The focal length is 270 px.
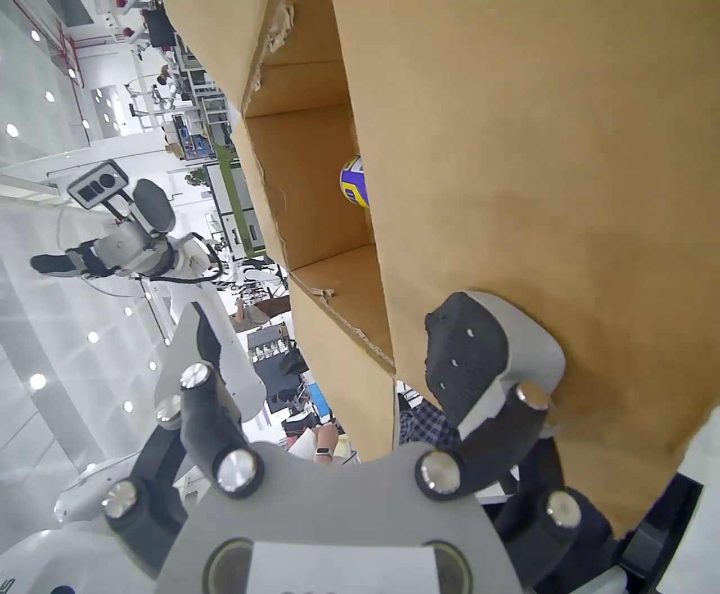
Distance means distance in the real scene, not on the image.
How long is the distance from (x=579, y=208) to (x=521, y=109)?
1.23 inches

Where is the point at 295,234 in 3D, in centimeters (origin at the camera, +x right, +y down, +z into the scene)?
(-8.5, -8.4, 41.6)

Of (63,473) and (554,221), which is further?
(63,473)

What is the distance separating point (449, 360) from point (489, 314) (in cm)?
2.4

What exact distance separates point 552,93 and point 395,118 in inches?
2.25

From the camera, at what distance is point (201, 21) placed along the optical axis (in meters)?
0.215

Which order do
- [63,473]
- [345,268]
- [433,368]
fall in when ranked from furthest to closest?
[63,473]
[345,268]
[433,368]

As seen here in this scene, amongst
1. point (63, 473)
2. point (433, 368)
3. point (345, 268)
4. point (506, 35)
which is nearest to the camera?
point (506, 35)

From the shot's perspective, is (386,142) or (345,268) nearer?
(386,142)

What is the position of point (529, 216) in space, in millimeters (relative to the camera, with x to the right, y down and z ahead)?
(54, -22, 79)

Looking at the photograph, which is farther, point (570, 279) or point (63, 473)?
point (63, 473)

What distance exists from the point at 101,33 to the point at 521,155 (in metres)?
8.746

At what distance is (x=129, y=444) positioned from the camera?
14.613ft

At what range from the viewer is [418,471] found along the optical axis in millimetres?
56

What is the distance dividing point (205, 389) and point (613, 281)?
4.61 inches

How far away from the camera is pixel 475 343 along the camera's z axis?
0.283 ft

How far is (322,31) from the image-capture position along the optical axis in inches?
6.95

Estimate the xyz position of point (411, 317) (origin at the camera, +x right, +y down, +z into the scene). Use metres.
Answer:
(0.032, 0.015, 0.143)

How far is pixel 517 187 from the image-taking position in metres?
0.078

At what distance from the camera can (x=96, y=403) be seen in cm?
420.4

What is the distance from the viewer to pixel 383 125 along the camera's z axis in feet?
0.367

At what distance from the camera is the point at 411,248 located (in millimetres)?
125

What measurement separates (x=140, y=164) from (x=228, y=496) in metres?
7.449
